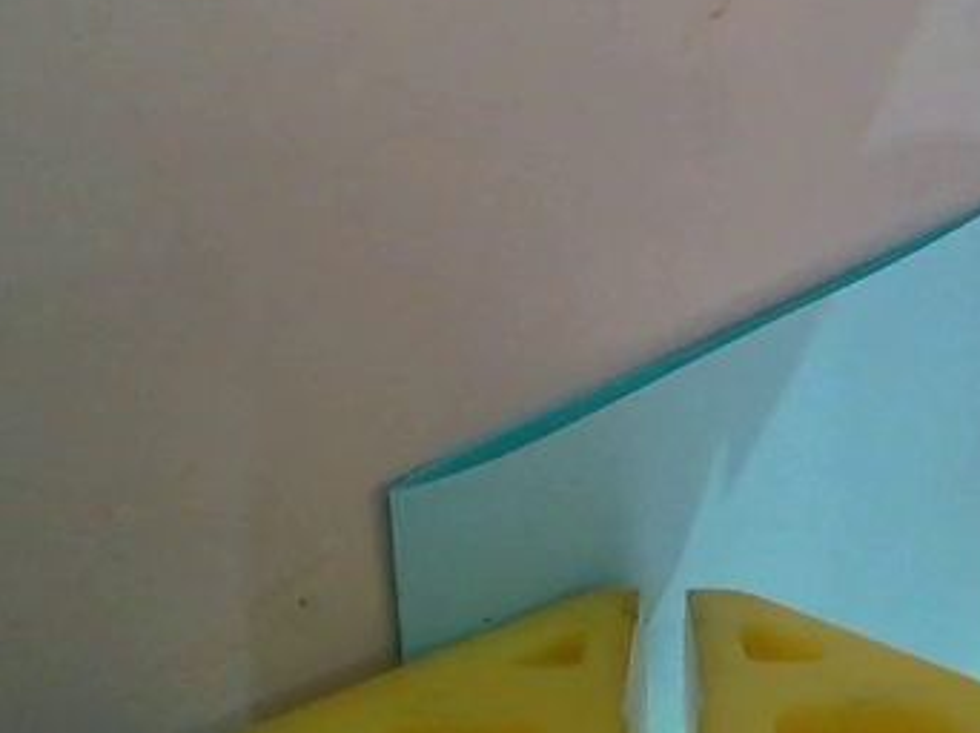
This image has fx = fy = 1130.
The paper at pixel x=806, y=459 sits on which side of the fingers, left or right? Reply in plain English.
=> Looks like right.
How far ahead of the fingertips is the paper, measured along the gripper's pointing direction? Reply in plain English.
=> 24 mm in the pointing direction.
